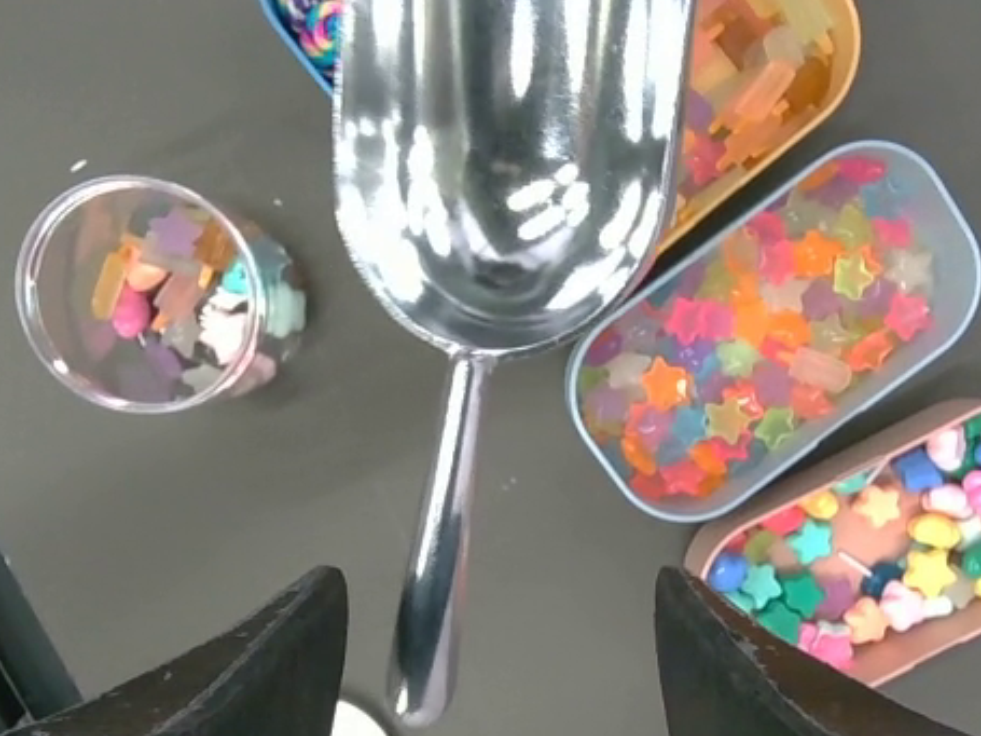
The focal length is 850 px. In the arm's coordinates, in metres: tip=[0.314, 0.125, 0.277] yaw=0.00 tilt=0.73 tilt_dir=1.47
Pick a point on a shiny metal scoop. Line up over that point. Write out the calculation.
Shiny metal scoop: at (509, 91)
Spot straight below the gripper: (459, 438)
Error right in the image: about 0.000 m
Error up in the image: about 0.082 m
Image right, in the arm's axes = (cos(yaw), sin(yaw)) = (cos(0.00), sin(0.00)) = (1.000, 0.000)
Image up, in the arm's axes = (-sin(yaw), cos(yaw)) = (0.000, 1.000)
Move = error right * image right + error up * image up = 0.000 * (1.000, 0.000) + 0.082 * (0.000, 1.000) = (0.000, 0.082) m
Goal = tip + move = (0.314, 0.125) + (0.000, 0.082) = (0.314, 0.207) m
Distance to move = sqrt(0.000^2 + 0.082^2) = 0.082 m
Lined up before the move (within 0.02 m)? 0.082 >= 0.02, so no
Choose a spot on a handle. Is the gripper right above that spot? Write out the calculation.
Handle: at (432, 590)
Spot straight below the gripper: (459, 438)
Error right in the image: about -0.012 m
Error up in the image: about 0.001 m
Image right, in the arm's axes = (cos(yaw), sin(yaw)) = (cos(0.00), sin(0.00)) = (1.000, 0.000)
Image up, in the arm's axes = (-sin(yaw), cos(yaw)) = (0.000, 1.000)
Move = error right * image right + error up * image up = -0.012 * (1.000, 0.000) + 0.001 * (0.000, 1.000) = (-0.012, 0.001) m
Goal = tip + move = (0.314, 0.125) + (-0.012, 0.001) = (0.302, 0.126) m
Distance to move = sqrt((-0.012)^2 + 0.001^2) = 0.012 m
Lined up (within 0.02 m)? 0.012 < 0.02, so yes
